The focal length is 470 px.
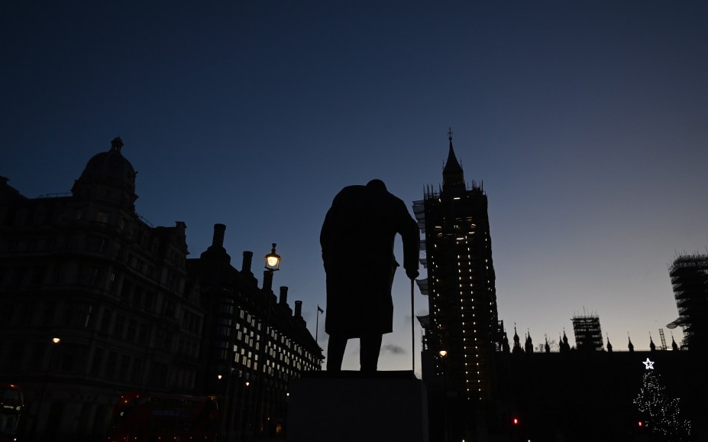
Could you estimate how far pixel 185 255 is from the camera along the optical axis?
58762 millimetres

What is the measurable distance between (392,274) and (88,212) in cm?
4643

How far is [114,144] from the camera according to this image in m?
51.4

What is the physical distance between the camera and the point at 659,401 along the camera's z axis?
77827mm

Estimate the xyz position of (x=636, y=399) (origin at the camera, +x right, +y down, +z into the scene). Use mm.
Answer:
(47246, 29823, 79061)

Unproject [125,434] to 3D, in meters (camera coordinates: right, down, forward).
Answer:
(-16.67, 15.60, 34.34)

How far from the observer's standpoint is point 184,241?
5960 centimetres

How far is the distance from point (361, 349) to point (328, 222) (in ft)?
6.57

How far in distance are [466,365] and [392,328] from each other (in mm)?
78381

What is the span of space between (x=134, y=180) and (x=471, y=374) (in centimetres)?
5986

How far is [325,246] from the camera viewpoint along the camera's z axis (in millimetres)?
7466

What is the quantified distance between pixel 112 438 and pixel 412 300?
117ft

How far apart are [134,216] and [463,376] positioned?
5698 cm

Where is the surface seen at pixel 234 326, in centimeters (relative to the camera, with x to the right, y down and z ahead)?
(-1725, 1524, 6828)

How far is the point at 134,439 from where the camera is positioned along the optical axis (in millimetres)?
34223

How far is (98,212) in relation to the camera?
46.1 m

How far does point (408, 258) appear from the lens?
7.37 meters

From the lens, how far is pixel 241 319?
71.5 m
